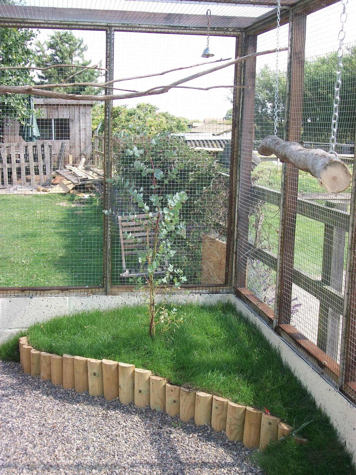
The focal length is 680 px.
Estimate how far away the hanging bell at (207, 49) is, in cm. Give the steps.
Edges: (210, 10), (204, 57)
Real size ≈ 28.1 cm
Size in the image = √((210 − 204)² + (57 − 10)²) = 47 px
Depth = focal length × real size ÷ size in the image = 680 × 28.1 ÷ 47 = 406.6 cm
